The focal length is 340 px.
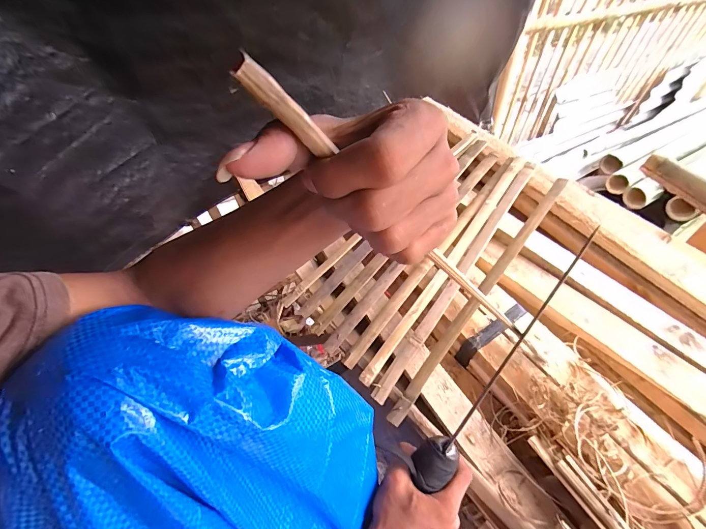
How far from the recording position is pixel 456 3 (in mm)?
836

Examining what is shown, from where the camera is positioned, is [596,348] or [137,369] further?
[596,348]

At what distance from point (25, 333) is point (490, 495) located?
18.75 inches

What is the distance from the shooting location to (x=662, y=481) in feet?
1.225

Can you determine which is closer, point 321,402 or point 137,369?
point 137,369

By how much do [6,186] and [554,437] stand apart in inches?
32.39

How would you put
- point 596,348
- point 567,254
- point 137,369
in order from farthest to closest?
point 567,254, point 596,348, point 137,369

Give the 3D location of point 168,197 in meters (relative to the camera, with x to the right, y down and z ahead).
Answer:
(-0.433, -0.158, 0.796)

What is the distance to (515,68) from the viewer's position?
127.2 centimetres

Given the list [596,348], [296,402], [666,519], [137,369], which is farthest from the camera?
[596,348]

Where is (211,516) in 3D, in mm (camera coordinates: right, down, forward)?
(-96, 171, 230)

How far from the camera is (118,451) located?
0.185 metres

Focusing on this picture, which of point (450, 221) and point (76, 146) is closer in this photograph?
point (450, 221)

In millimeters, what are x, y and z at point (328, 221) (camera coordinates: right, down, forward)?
(-17, -30, 234)

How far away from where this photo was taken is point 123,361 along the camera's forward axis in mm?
202

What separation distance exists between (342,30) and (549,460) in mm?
882

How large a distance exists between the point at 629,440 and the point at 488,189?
418mm

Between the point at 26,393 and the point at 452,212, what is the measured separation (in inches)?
10.24

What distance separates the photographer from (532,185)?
62.0 cm

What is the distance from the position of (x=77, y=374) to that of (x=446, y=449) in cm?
32.6

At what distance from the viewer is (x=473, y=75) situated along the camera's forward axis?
1.005 m

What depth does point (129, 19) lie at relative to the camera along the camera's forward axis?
1.765 feet

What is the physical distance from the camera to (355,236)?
0.643 meters
